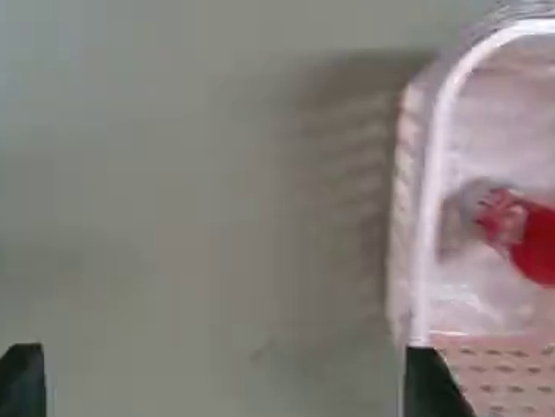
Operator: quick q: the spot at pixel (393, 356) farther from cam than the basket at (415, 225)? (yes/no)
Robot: Yes.
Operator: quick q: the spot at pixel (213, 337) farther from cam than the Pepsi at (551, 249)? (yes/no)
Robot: Yes.
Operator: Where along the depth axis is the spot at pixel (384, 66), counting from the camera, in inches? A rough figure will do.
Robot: 19 inches.
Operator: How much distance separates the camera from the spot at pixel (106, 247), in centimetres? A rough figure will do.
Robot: 51 centimetres.
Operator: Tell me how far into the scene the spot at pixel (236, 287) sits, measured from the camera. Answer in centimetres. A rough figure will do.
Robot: 52 centimetres.
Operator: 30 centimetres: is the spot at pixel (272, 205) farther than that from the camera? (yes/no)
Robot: Yes.
